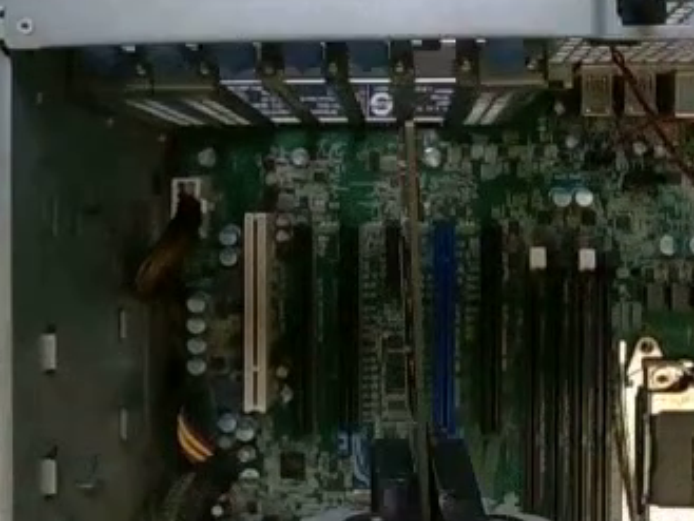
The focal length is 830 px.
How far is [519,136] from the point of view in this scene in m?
0.361

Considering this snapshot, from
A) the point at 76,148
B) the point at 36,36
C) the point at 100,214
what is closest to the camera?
the point at 36,36

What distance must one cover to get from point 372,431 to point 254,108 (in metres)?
0.153

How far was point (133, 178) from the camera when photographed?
1.076 feet

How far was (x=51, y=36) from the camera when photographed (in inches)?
8.64

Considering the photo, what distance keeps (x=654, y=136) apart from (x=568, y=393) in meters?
0.118

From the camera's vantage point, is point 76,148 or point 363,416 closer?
point 76,148

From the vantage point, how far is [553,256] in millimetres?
347

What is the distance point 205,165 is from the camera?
0.371 m

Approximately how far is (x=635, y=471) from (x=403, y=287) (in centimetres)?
12.8

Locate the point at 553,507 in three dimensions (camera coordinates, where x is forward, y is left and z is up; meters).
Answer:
(0.362, -0.089, -0.107)

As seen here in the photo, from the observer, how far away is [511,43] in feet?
0.792

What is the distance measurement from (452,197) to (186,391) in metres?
0.146

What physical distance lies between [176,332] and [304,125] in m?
0.108

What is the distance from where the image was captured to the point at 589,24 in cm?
21.0

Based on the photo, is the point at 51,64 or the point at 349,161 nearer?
the point at 51,64

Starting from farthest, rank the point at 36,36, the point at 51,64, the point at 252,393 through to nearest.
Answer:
the point at 252,393 → the point at 51,64 → the point at 36,36

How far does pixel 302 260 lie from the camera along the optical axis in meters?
0.364

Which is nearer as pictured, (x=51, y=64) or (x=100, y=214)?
(x=51, y=64)

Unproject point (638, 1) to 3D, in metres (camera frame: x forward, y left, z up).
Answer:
(0.210, -0.075, 0.067)

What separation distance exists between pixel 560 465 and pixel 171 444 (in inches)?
6.75

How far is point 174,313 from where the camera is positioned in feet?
1.213

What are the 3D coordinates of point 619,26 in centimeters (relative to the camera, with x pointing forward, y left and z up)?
(21.0, -7.0, 6.0)
